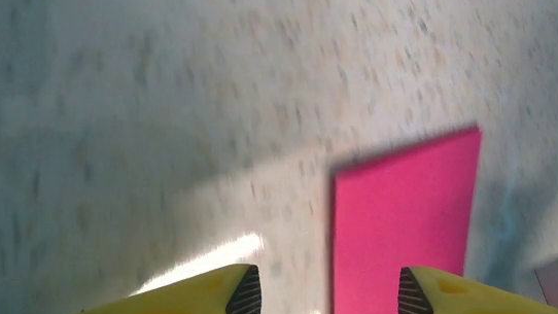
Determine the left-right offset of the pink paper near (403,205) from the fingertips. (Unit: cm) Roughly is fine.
right: 3 centimetres
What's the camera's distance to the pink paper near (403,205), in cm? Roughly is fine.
roughly 16 centimetres
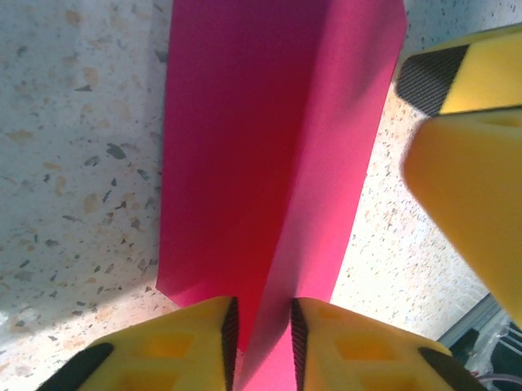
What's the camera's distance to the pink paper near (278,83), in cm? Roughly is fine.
roughly 7 centimetres
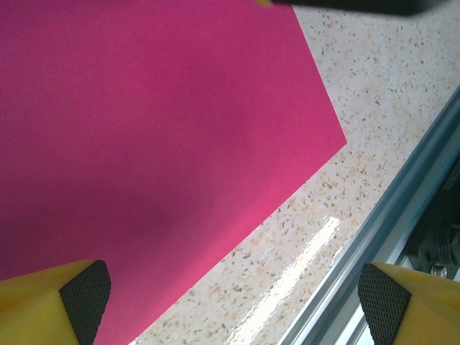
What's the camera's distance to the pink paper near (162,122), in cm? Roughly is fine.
roughly 12 centimetres
